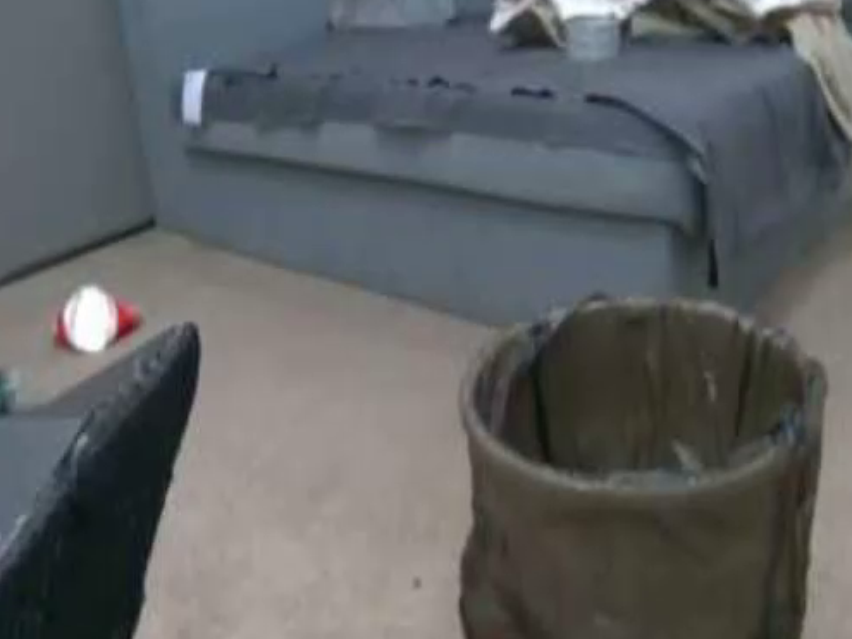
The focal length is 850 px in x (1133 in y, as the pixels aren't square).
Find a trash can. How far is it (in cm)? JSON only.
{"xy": [641, 433], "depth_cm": 71.2}
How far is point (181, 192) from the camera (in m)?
1.920
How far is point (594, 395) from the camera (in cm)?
70.9
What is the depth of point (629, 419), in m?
0.712
